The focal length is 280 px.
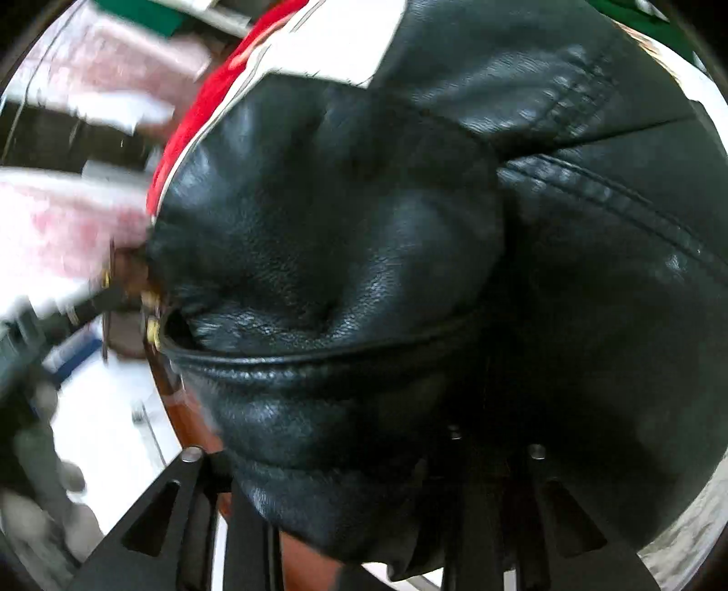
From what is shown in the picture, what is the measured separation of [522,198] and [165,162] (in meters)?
0.50

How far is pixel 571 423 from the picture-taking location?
87 millimetres

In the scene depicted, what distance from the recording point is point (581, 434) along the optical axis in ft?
0.27

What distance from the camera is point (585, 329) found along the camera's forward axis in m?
0.09

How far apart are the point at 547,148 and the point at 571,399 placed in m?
0.12

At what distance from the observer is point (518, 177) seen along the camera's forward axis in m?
0.10

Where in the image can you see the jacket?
(365, 236)

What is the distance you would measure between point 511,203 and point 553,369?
0.241 ft

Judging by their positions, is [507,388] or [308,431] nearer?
[308,431]

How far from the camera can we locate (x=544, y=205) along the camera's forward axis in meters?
0.10

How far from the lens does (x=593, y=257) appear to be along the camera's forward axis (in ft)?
0.28

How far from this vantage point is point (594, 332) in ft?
0.28

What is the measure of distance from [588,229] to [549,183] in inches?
1.07

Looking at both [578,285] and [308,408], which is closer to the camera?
[308,408]

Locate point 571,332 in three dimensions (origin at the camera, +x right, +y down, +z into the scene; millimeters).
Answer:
(86, 10, 91)

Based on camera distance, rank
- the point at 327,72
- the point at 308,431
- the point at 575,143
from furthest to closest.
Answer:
1. the point at 327,72
2. the point at 575,143
3. the point at 308,431

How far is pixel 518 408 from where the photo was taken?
0.328 ft

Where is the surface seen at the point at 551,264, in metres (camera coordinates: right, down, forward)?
(0.079, -0.018, 0.095)
